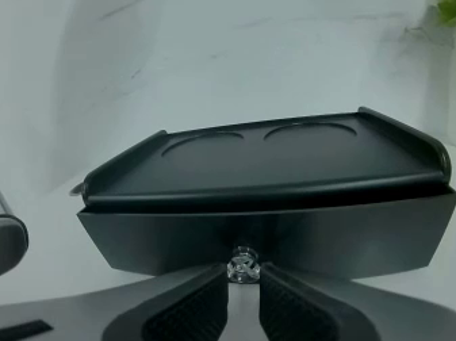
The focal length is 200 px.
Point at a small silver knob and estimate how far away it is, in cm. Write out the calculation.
Position in the image: (242, 264)
Opposite edges: (243, 246), (243, 283)
Apparent size = 283 − 246 = 37 px
Actual size ≈ 2.1 cm
Distance = focal length × actual size / apparent size = 200 × 2.1 / 37 = 11.4 cm
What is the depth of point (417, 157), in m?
0.111
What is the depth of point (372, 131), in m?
0.147
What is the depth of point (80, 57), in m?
0.330
